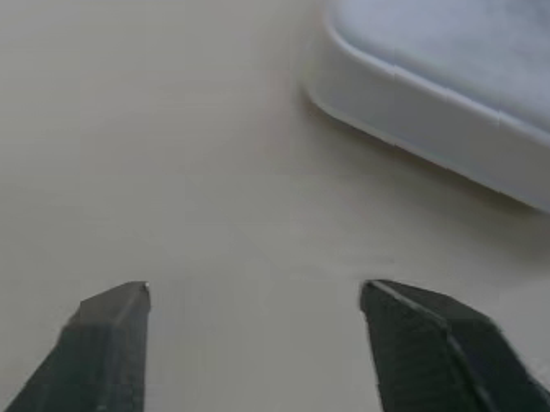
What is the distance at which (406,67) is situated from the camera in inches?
6.12

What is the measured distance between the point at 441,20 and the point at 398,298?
94 mm

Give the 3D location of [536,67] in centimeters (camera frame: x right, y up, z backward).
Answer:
(5.9, 3.1, -15.8)

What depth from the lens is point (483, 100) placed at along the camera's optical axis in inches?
6.04

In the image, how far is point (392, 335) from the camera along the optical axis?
0.09 m

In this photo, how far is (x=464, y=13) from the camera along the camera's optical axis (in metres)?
0.16

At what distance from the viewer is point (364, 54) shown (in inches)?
6.21

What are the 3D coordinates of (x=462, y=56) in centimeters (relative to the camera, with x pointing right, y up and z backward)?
(4.2, 3.4, -15.7)

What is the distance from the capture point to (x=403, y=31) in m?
0.16

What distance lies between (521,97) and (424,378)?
0.309ft

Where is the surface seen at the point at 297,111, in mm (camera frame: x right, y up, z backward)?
(6, 25, -181)

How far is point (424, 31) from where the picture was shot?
0.522ft

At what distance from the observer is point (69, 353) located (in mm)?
69

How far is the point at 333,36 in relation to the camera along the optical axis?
0.16 m
